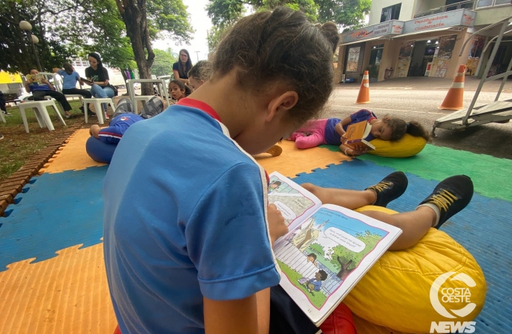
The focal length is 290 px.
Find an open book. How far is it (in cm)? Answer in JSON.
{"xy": [323, 247], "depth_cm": 64.0}
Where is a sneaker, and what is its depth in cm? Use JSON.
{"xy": [450, 197], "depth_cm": 82.1}
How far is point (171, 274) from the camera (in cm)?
42.3
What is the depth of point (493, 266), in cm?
75.5
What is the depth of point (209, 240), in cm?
39.0
